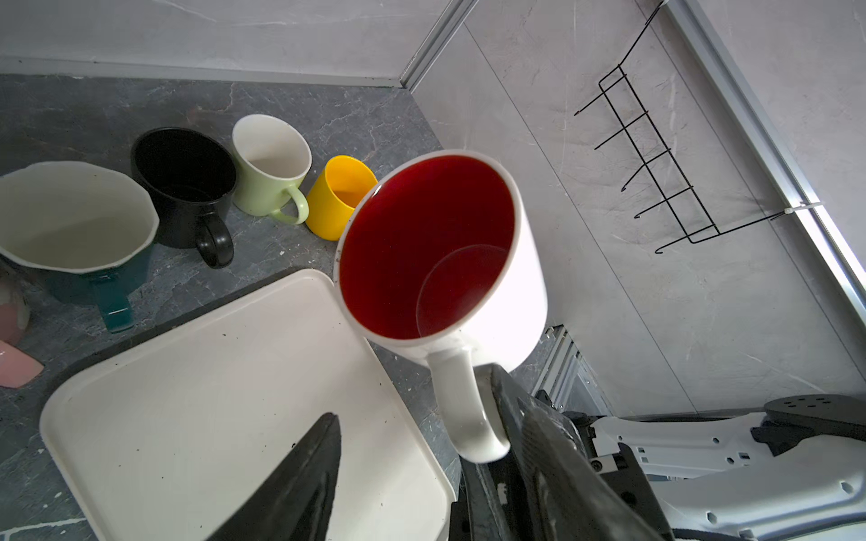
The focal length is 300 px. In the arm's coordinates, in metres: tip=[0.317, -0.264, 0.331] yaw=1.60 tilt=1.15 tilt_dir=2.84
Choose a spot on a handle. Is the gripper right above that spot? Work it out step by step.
Handle: pixel (470, 415)
Going straight down, the gripper lands at: (247, 457)
Gap right in the picture ≈ 0.011 m
Gap up in the picture ≈ 0.005 m
Picture right, in the arm's axes = (cos(yaw), sin(yaw)) = (cos(1.60), sin(1.60)) = (-0.029, 1.000)
Picture up, in the arm's axes = (-sin(yaw), cos(yaw)) = (-1.000, -0.029)
Move = gap right * picture right + gap up * picture up = 0.011 * (-0.029, 1.000) + 0.005 * (-1.000, -0.029) = (-0.005, 0.011) m
New position = tip + move = (0.317, -0.264) + (-0.005, 0.011) = (0.312, -0.253) m
Length of the move = sqrt((-0.005)^2 + 0.011^2) = 0.012 m
Lined up (within 0.02 m)? 0.012 < 0.02, so yes
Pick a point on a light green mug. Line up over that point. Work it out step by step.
Light green mug: pixel (269, 147)
Going straight down, the gripper lands at: (247, 457)
Gap right in the picture ≈ -0.078 m (measured in the arm's xy plane; from this camera angle, the point appears right of the landing spot)
Gap up in the picture ≈ 0.302 m
Picture right, in the arm's axes = (cos(yaw), sin(yaw)) = (cos(1.60), sin(1.60)) = (-0.029, 1.000)
Picture up, in the arm's axes = (-sin(yaw), cos(yaw)) = (-1.000, -0.029)
Move = gap right * picture right + gap up * picture up = -0.078 * (-0.029, 1.000) + 0.302 * (-1.000, -0.029) = (-0.300, -0.087) m
New position = tip + move = (0.317, -0.264) + (-0.300, -0.087) = (0.017, -0.351) m
Length of the move = sqrt((-0.300)^2 + (-0.087)^2) = 0.312 m
Lined up before the move (within 0.02 m)? 0.312 >= 0.02, so no
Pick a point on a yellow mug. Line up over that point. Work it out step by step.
Yellow mug: pixel (347, 179)
Going straight down, the gripper lands at: (247, 457)
Gap right in the picture ≈ 0.024 m
Gap up in the picture ≈ 0.319 m
Picture right, in the arm's axes = (cos(yaw), sin(yaw)) = (cos(1.60), sin(1.60)) = (-0.029, 1.000)
Picture up, in the arm's axes = (-sin(yaw), cos(yaw)) = (-1.000, -0.029)
Move = gap right * picture right + gap up * picture up = 0.024 * (-0.029, 1.000) + 0.319 * (-1.000, -0.029) = (-0.320, 0.015) m
New position = tip + move = (0.317, -0.264) + (-0.320, 0.015) = (-0.003, -0.249) m
Length of the move = sqrt((-0.320)^2 + 0.015^2) = 0.320 m
Lined up before the move (within 0.02 m)? 0.320 >= 0.02, so no
